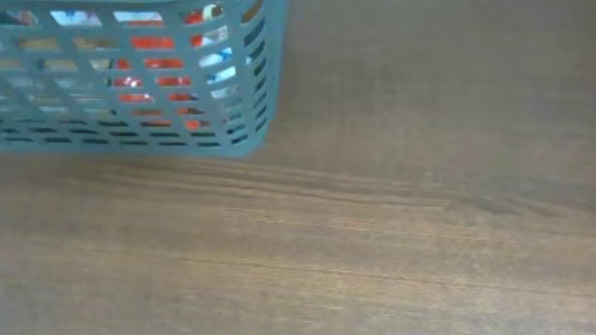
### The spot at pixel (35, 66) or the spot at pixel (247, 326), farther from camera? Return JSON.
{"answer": "spot at pixel (247, 326)"}

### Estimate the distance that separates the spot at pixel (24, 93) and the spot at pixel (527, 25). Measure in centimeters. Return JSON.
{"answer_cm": 50.3}

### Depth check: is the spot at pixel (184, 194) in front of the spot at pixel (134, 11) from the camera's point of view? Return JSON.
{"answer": false}

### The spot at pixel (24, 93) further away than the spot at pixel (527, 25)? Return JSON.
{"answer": false}

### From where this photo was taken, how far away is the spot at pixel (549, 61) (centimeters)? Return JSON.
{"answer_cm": 54.4}

